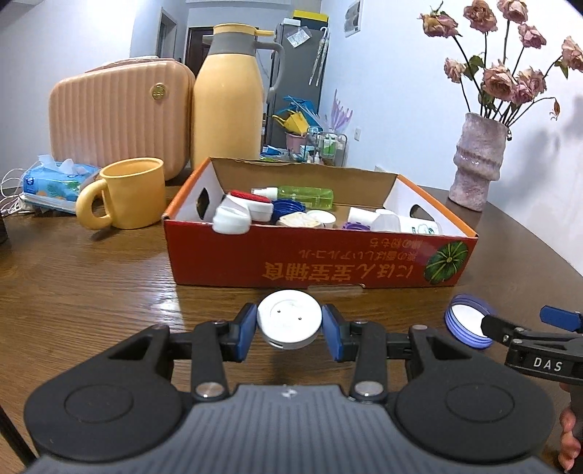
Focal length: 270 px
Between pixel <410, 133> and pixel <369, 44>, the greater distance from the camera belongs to pixel <369, 44>.
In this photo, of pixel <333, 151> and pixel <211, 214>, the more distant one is pixel <333, 151>.
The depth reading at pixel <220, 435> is 0.04m.
